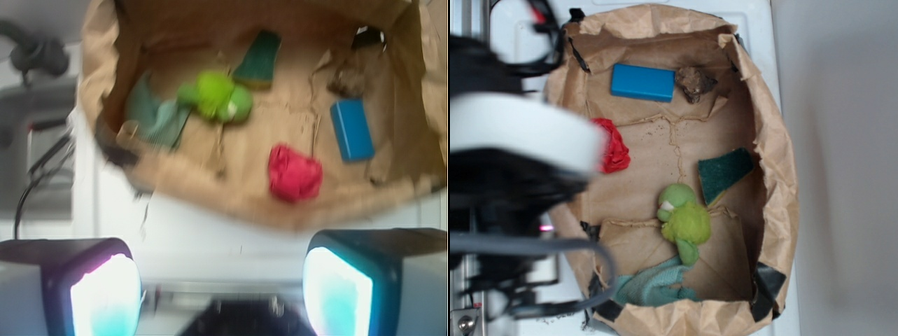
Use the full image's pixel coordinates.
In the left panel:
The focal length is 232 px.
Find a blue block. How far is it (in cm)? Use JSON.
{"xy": [351, 129], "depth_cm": 22.8}
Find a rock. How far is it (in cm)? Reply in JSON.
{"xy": [347, 79], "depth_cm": 21.8}
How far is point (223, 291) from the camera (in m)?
0.23
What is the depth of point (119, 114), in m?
0.22
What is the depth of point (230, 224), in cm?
23.5
